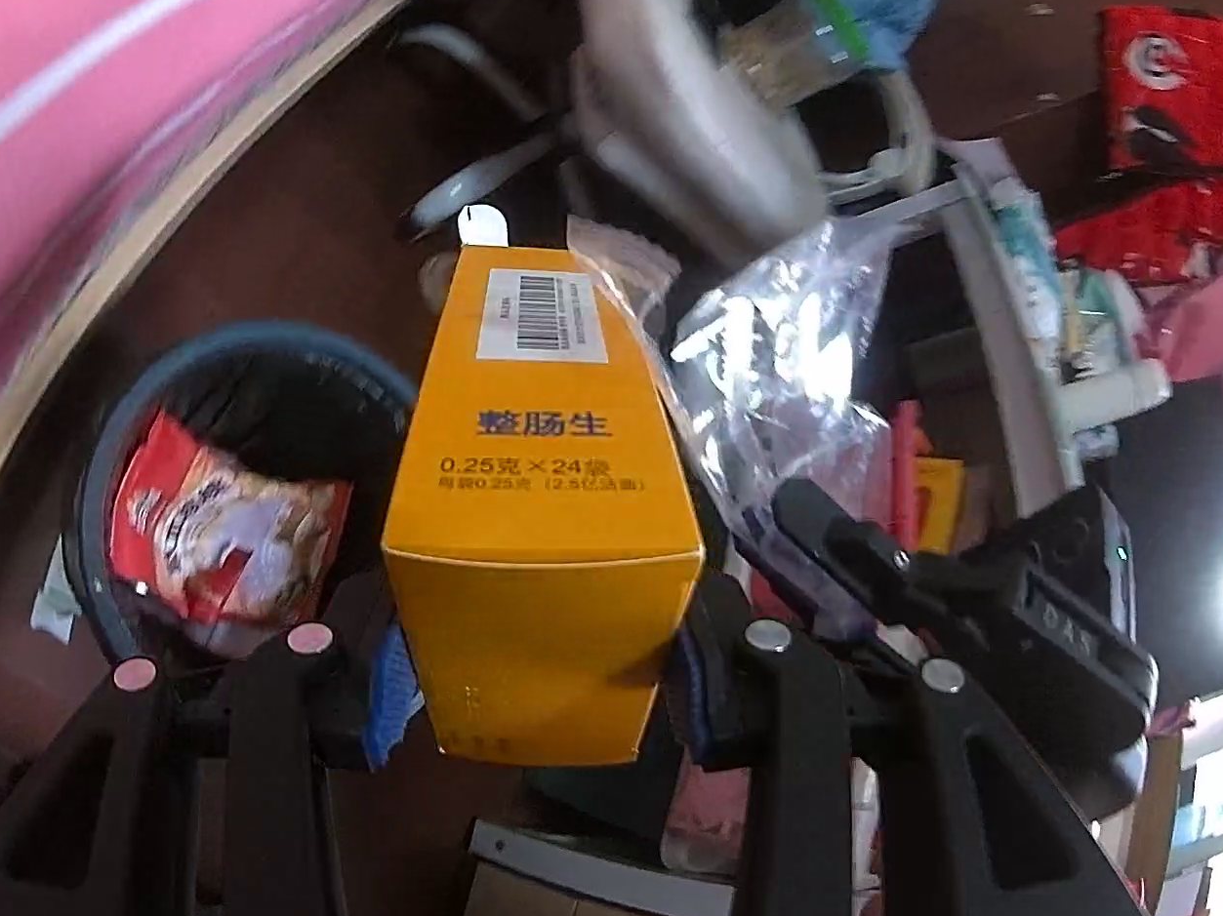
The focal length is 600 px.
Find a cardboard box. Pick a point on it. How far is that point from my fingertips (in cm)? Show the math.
Where the fingertips would meet: pixel (537, 531), depth ≈ 13.1 cm
Cardboard box: pixel (541, 541), depth ≈ 7.6 cm
Ahead = object depth - fingertip depth = 7.6 - 13.1 = -5.5 cm
Right of the fingertips ≈ 0.1 cm
Down from the fingertips ≈ -1.3 cm
Total distance = √(ahead² + right² + down²) = √((-5.5)² + 0.1² + (-1.3)²) = 5.7 cm
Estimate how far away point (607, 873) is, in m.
0.492
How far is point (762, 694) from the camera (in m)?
0.068
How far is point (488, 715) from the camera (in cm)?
9.5
